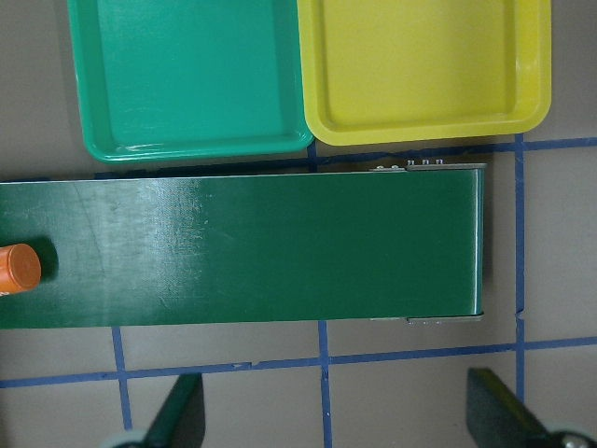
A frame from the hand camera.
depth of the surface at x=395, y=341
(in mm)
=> 525 mm
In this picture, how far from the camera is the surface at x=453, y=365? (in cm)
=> 53.0 cm
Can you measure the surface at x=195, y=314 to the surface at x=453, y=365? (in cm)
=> 31.7 cm
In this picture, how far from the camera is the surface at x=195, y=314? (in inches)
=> 17.4 in
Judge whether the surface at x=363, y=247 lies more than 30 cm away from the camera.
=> Yes
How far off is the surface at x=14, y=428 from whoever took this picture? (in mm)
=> 537 mm
